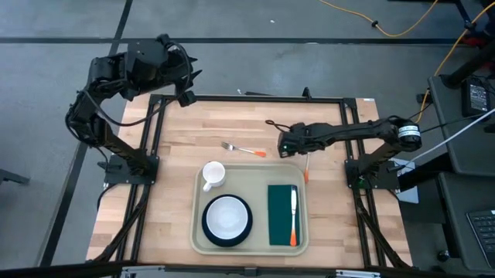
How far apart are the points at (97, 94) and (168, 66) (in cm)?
16.3
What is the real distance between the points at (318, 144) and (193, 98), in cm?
39.2
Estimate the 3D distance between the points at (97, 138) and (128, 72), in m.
0.28
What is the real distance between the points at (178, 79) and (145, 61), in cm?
11.5
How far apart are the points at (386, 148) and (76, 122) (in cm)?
88.3
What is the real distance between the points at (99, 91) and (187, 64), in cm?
19.2
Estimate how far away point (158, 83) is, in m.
0.57
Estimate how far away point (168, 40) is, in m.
0.59
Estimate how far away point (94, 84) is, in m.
0.50
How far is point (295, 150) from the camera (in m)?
0.94
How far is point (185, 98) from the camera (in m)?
0.62
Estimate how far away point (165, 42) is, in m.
0.59
